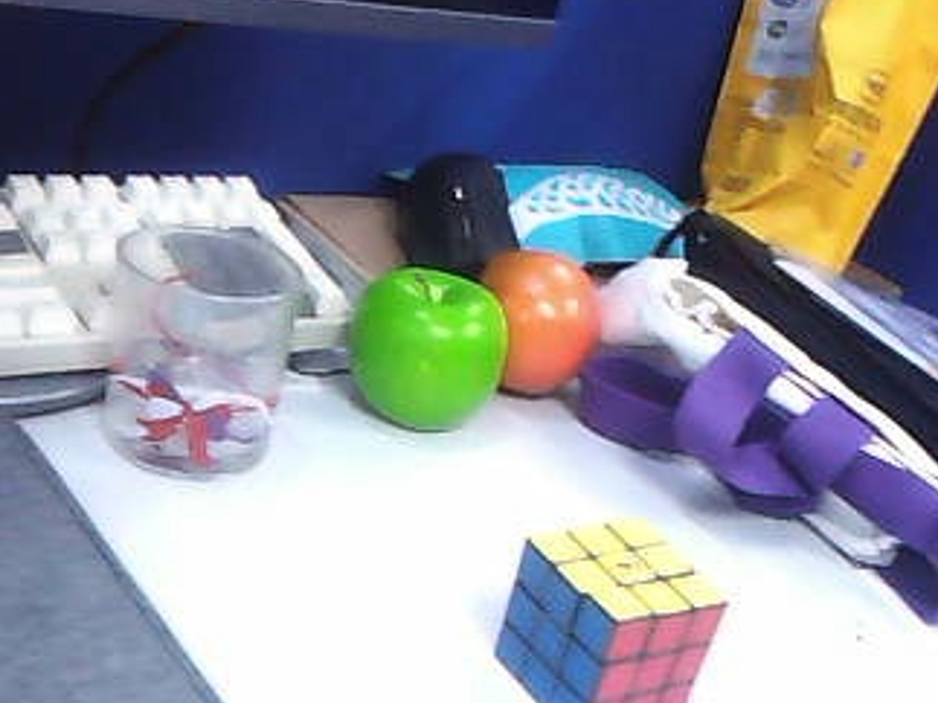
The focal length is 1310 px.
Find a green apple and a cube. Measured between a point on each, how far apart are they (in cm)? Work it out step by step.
Green apple: at (425, 326), depth ≈ 63.7 cm
Cube: at (614, 617), depth ≈ 46.3 cm
Offset in the image plane ≈ 14.5 cm
Depth offset = 63.7 - 46.3 = 17.4 cm
Straight-line distance = sqrt(offset in the image plane^2 + depth offset^2) = sqrt(14.5^2 + 17.4^2) = 22.6 cm
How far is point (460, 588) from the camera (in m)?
0.559
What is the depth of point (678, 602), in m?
0.481
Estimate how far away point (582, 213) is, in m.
0.824
